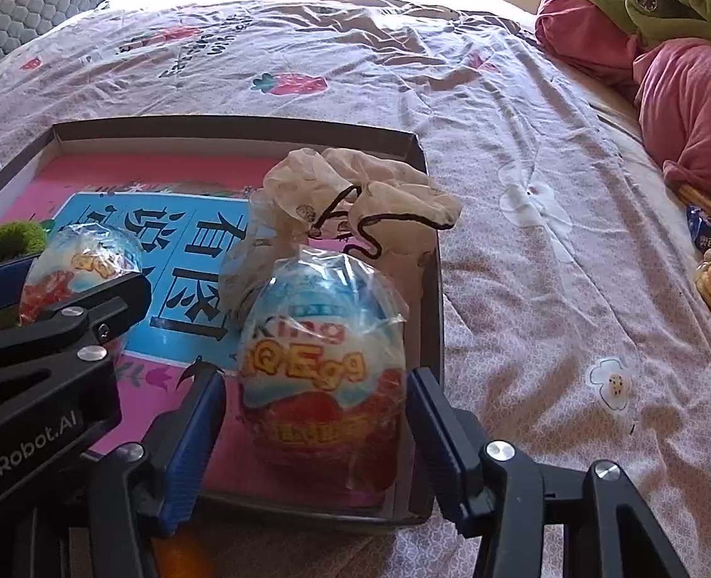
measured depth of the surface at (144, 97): 0.311 meters.
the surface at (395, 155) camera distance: 0.245 meters.
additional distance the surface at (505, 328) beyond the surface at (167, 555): 0.099 meters.
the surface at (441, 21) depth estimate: 0.586 meters.
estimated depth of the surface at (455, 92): 0.370 meters.
